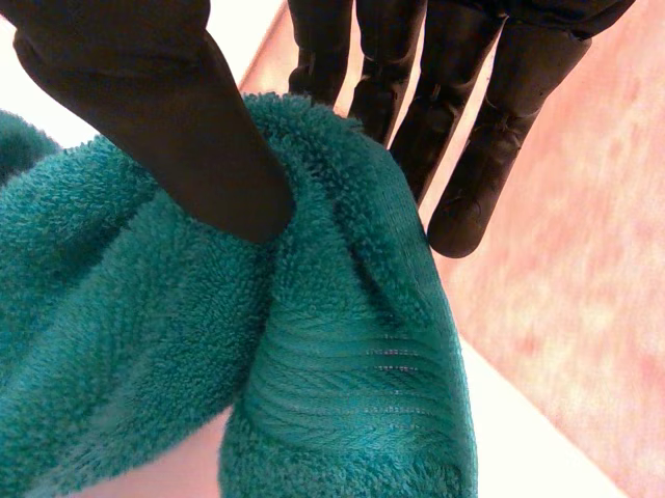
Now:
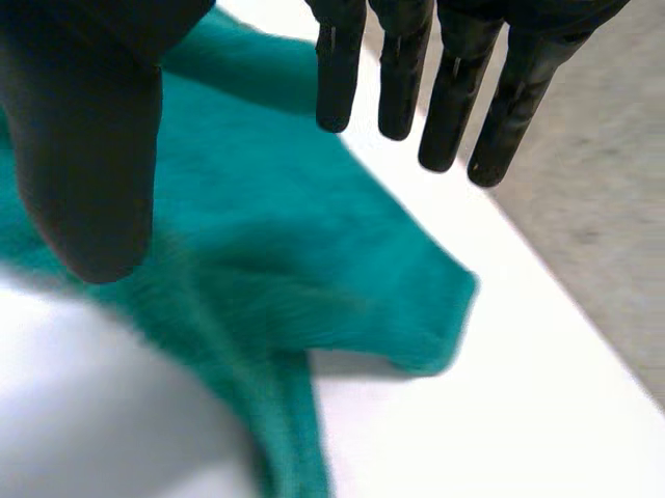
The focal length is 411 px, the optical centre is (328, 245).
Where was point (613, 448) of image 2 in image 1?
out of view
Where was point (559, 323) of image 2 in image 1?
[528, 413]
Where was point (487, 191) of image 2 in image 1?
hidden
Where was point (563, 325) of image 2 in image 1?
[533, 414]
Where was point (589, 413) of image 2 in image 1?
out of view
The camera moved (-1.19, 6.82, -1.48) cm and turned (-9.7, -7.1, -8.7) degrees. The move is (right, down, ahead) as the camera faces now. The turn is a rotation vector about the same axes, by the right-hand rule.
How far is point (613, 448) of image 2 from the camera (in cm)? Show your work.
Same point in image 1: out of view, so can't triangulate
Depth ≈ 44.7 cm
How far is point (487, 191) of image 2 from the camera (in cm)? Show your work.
Same point in image 1: hidden, so can't triangulate
Depth ≈ 68.0 cm
